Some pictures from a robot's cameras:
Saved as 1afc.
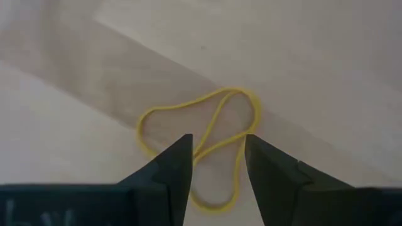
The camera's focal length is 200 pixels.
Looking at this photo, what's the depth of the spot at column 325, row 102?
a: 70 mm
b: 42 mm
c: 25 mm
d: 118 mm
d: 118 mm
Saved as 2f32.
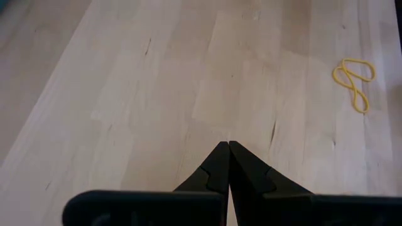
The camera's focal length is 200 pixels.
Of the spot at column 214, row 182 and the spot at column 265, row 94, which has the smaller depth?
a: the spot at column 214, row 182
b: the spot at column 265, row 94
a: the spot at column 214, row 182
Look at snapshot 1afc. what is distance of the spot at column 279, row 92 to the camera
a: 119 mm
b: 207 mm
a: 119 mm
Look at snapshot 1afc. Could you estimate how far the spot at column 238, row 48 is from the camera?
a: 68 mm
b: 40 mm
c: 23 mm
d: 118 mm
d: 118 mm
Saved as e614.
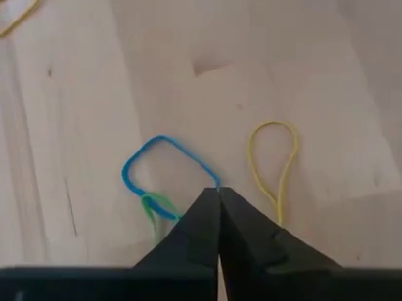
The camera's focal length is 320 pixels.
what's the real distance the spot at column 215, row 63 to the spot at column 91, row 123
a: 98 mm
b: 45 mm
a: 98 mm
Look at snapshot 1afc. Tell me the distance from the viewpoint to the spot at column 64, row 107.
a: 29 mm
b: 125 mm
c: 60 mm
b: 125 mm
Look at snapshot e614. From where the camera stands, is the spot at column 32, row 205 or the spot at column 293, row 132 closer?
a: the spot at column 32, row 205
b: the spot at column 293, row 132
b: the spot at column 293, row 132
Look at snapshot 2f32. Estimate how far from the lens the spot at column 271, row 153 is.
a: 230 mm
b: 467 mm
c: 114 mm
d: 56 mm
a: 230 mm
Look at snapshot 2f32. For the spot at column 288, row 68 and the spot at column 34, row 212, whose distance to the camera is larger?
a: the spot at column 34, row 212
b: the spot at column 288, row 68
b: the spot at column 288, row 68
